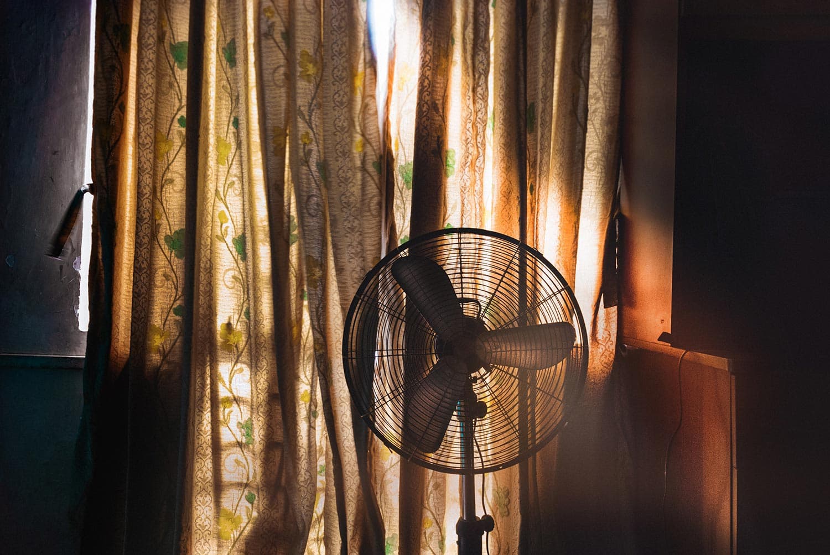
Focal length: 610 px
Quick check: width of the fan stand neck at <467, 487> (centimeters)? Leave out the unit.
2.4
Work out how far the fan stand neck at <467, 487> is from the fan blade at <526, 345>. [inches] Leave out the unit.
11.5
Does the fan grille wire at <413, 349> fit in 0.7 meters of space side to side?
Yes
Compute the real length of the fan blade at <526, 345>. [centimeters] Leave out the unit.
17.8
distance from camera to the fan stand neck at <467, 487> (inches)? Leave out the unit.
44.3
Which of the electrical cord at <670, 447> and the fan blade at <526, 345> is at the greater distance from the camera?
electrical cord
